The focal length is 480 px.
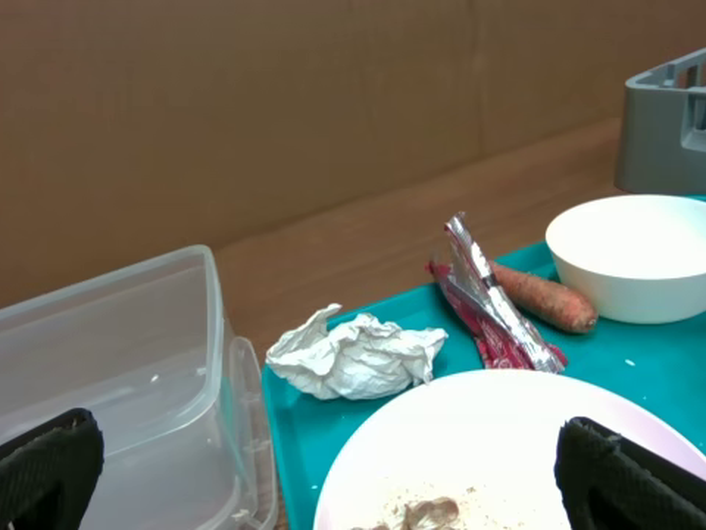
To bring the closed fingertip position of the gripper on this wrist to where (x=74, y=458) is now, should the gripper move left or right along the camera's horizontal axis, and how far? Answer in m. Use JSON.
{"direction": "left", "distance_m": 0.045}

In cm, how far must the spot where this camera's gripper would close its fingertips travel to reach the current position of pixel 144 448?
14.9

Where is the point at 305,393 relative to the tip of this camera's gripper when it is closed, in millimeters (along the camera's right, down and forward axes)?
(-29, 58, 246)

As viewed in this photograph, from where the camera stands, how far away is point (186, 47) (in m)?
0.510

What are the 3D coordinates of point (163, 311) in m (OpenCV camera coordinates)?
(-0.150, 0.037, 0.371)

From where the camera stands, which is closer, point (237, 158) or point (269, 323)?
point (269, 323)

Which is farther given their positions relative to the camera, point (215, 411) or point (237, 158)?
point (237, 158)

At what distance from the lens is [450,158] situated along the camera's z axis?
0.650 metres

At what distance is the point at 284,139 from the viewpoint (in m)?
0.581

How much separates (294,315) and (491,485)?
0.790 ft

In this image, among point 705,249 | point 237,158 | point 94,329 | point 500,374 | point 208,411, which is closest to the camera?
point 208,411

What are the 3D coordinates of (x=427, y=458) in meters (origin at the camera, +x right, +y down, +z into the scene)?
(0.041, 0.106, 0.264)

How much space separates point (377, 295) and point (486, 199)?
201 mm

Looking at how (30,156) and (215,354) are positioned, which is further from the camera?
(30,156)

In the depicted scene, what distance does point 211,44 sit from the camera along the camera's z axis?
1.689 feet

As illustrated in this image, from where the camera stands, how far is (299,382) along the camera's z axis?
298 millimetres

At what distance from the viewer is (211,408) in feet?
0.696

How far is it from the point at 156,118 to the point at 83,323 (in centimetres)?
27.8

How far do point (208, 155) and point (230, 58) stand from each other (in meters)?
0.113

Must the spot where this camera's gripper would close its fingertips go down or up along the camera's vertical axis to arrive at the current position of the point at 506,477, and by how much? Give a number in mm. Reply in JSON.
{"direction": "down", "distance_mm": 75}

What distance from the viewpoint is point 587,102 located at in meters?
0.667

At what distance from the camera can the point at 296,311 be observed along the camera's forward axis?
0.445 meters

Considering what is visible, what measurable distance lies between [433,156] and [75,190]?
44.8 cm

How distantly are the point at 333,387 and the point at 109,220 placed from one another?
41.5cm

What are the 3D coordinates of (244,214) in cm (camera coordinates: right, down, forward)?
(-14.0, -6.5, 61.3)

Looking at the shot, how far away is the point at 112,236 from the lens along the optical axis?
58.5cm

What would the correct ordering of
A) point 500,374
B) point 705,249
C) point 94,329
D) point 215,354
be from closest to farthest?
point 215,354, point 500,374, point 705,249, point 94,329
